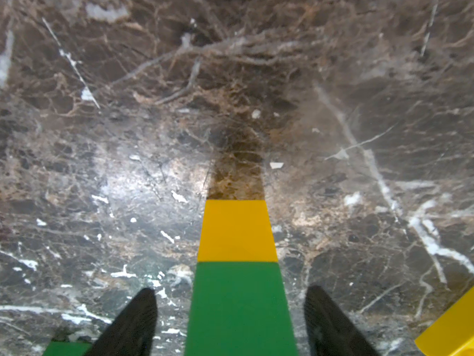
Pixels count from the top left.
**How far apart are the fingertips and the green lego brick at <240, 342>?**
Close to 2.9 cm.

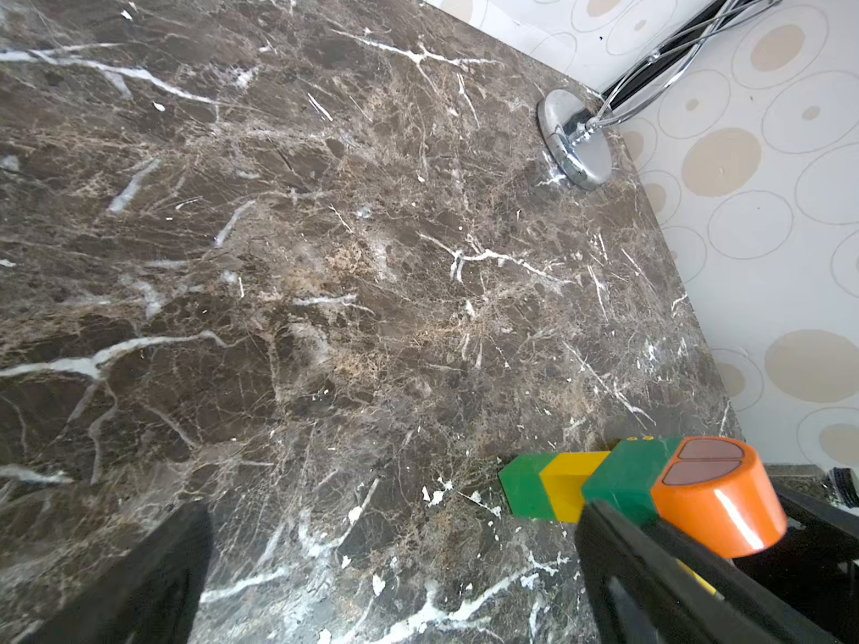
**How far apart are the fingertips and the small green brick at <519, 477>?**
Close to 20.9 cm.

